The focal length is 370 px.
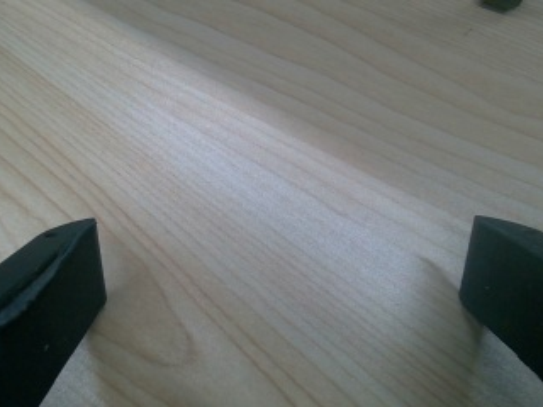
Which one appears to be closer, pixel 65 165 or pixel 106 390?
pixel 106 390

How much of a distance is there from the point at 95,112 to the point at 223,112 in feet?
0.17

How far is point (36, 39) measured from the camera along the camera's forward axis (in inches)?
6.31

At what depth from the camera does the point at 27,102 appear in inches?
5.65

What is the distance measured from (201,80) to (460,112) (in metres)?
0.11

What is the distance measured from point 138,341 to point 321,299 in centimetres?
5.6

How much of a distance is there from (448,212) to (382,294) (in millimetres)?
40

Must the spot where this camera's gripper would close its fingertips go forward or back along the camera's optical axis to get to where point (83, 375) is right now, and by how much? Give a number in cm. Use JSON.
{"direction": "back", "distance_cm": 2.6}

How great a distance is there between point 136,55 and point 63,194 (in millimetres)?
72

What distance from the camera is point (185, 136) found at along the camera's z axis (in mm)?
141

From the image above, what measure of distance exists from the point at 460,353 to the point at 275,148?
0.09m

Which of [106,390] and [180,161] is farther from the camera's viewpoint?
[180,161]

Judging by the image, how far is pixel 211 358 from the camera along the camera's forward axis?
10.6cm

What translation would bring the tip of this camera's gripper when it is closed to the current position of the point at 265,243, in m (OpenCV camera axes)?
(-0.003, 0.007, 0.010)

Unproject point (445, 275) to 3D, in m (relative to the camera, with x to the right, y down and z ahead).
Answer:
(0.056, 0.023, 0.123)

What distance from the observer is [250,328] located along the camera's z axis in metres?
0.11

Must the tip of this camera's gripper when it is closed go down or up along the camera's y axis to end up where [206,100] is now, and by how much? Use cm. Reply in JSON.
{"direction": "up", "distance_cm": 4.8}

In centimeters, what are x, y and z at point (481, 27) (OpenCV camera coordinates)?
(9.9, -8.3, 18.1)

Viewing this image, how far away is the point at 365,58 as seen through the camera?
0.17 metres

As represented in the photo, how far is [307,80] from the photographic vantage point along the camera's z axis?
15.8 centimetres

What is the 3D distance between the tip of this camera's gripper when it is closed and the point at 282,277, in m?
0.02

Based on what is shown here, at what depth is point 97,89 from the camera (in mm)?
149

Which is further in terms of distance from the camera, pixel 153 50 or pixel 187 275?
pixel 153 50

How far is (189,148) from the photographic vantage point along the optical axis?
0.453 feet

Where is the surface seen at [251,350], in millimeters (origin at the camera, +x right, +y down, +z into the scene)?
(-6, 43, 107)
